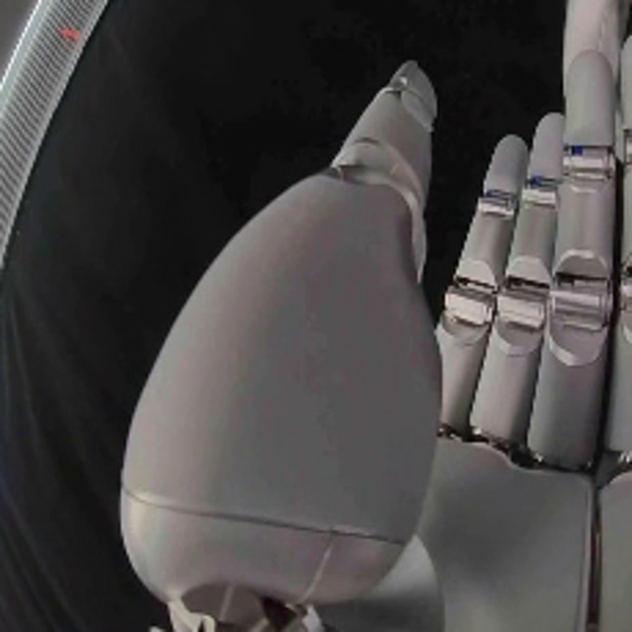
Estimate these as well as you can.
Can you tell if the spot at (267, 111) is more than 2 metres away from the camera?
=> no
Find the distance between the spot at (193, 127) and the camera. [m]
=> 0.738 metres
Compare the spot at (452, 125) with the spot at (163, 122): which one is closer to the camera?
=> the spot at (452, 125)
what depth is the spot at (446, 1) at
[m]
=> 0.551 metres
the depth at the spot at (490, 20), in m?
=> 0.520 metres
